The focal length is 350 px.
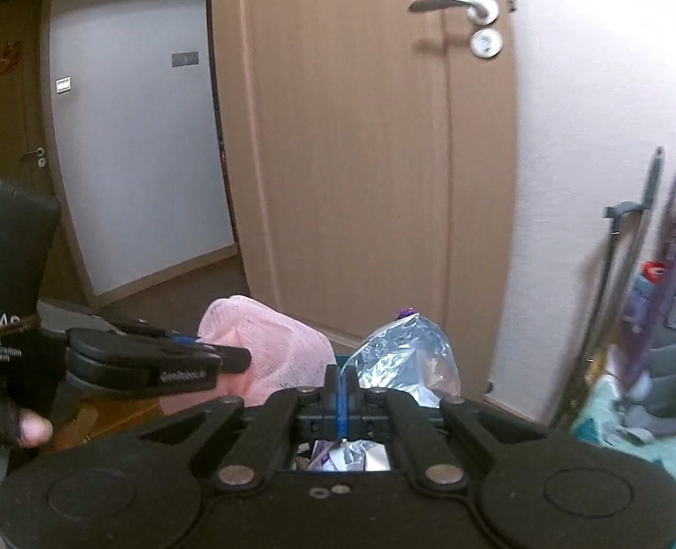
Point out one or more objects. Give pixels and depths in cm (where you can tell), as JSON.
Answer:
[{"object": "foil snack bag", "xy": [401, 356]}, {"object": "lever handle", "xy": [452, 3], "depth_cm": 42.5}, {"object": "open doorway", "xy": [135, 157], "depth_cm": 161.4}]

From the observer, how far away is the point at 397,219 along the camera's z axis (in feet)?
2.354

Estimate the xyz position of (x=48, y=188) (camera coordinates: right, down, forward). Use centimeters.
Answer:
(-151.9, -47.4, 133.8)

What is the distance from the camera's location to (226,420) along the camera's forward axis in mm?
77

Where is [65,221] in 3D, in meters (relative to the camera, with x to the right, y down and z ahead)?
(-1.457, -0.303, 1.451)

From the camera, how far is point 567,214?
0.566 metres

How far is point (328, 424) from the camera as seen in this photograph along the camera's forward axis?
91 mm

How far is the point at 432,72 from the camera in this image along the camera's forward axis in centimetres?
54.8

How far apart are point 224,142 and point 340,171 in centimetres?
38.8

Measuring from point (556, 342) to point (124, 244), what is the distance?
2.011 metres

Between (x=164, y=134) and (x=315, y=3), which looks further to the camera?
(x=164, y=134)

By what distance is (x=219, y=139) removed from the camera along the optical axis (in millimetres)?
1898

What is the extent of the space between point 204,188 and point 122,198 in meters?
0.501

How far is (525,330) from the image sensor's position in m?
0.718

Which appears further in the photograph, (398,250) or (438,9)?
(398,250)

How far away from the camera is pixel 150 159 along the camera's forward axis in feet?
5.493

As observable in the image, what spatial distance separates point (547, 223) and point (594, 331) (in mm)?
230

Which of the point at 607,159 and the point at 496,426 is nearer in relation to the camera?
the point at 496,426
